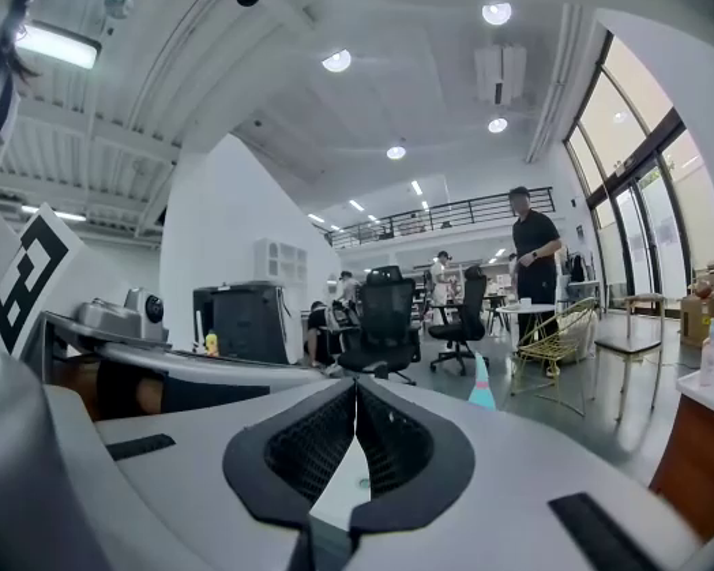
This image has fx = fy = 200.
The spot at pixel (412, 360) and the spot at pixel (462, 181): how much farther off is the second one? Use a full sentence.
Subtracting the depth of the spot at pixel (412, 360) from that of the spot at pixel (462, 181) gives 3.99m.
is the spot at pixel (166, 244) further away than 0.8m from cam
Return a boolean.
true
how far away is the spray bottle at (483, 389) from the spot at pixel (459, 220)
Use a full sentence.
Going straight from the spot at pixel (459, 220) to the spray bottle at (483, 389) covers 5.83m.
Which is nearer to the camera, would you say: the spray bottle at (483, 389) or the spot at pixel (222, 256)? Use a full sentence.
Between the spray bottle at (483, 389) and the spot at pixel (222, 256), the one that comes first in depth is the spray bottle at (483, 389).
